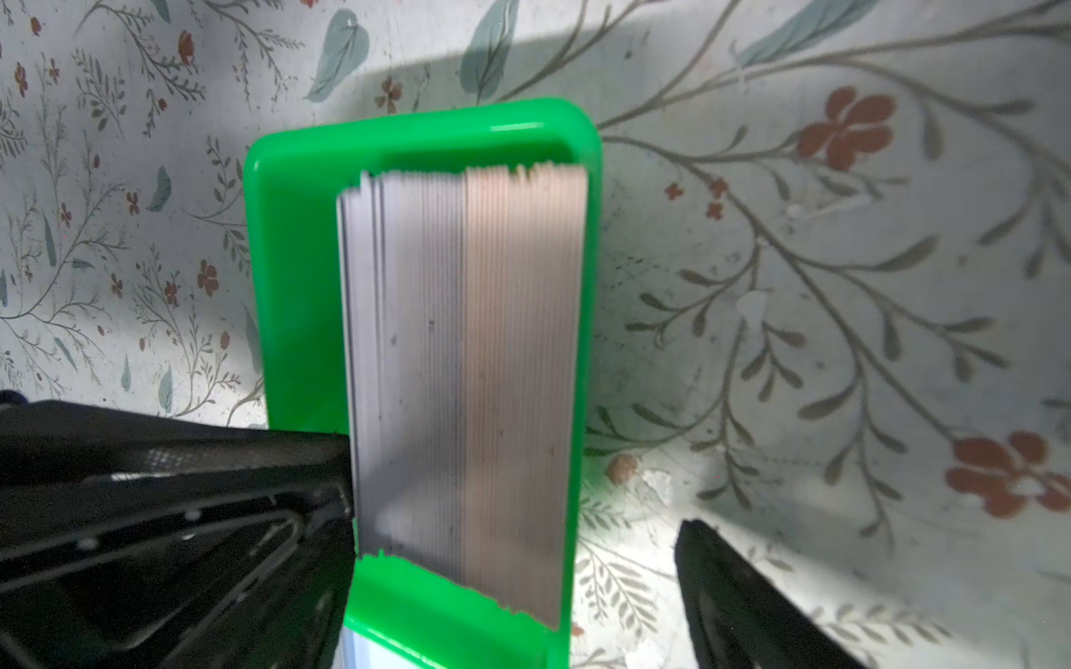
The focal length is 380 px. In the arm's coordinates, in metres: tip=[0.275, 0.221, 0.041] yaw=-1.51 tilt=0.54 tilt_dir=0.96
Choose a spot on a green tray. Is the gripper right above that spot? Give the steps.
Green tray: pixel (425, 616)
Going straight down, the gripper lands at: (513, 540)
Offset right in the image ≈ -0.028 m
Offset up in the image ≈ -0.030 m
Image right, in the arm's axes = (cos(yaw), sin(yaw)) = (cos(-1.51), sin(-1.51)) = (0.061, -0.998)
Image up, in the arm's axes = (-sin(yaw), cos(yaw)) = (0.998, 0.061)
Move = offset right × image right + offset up × image up = -0.028 × (0.061, -0.998) + (-0.030) × (0.998, 0.061) = (-0.032, 0.026) m
Goal = tip + move = (0.275, 0.221) + (-0.032, 0.026) = (0.243, 0.247) m
Distance to move = √((-0.032)² + 0.026²) = 0.041 m
Lined up (within 0.02 m)? 0.041 ≥ 0.02, so no
